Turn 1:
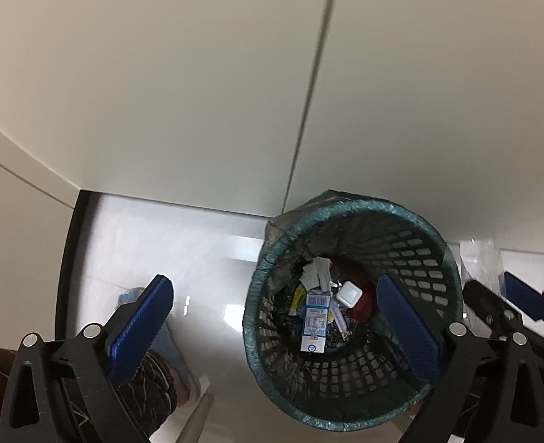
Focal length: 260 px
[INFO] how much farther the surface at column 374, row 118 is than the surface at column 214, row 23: 5 cm
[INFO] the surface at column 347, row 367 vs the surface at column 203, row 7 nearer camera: The surface at column 203, row 7
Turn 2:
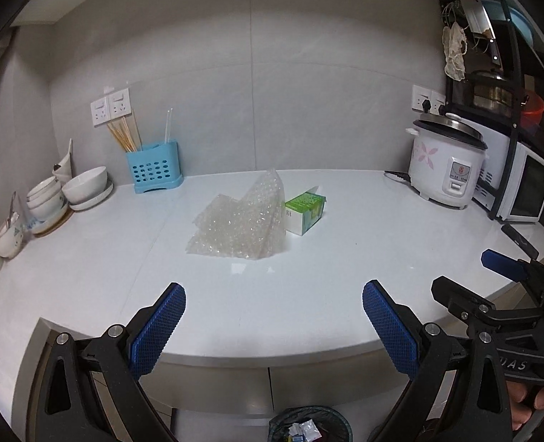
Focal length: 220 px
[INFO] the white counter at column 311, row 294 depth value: 28 cm
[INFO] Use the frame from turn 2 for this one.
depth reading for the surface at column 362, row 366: 31 cm
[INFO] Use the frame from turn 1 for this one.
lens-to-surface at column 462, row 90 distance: 10 cm
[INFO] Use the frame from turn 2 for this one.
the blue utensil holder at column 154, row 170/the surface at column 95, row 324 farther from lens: The blue utensil holder at column 154, row 170
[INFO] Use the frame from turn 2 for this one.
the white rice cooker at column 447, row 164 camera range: 41 cm
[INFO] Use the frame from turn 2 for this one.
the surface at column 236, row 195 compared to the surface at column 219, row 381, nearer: The surface at column 219, row 381
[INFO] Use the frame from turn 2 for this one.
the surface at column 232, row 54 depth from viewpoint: 47 cm
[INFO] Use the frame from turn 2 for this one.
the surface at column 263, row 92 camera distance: 54 cm
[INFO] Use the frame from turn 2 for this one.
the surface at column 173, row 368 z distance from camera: 27 cm
